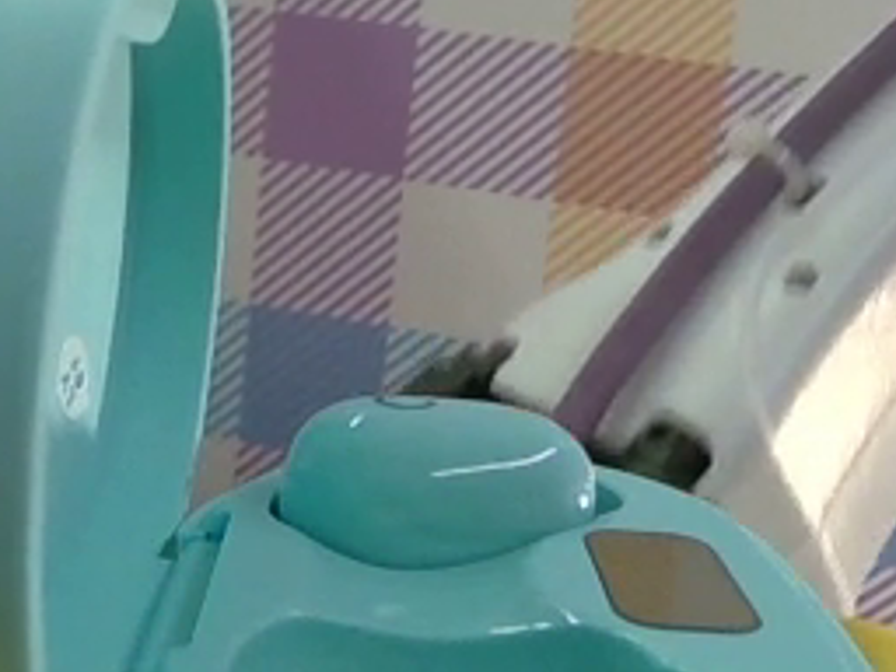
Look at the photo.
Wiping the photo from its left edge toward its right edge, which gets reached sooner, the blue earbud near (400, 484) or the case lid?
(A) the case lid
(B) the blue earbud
(A) the case lid
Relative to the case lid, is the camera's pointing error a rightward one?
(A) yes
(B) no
(A) yes
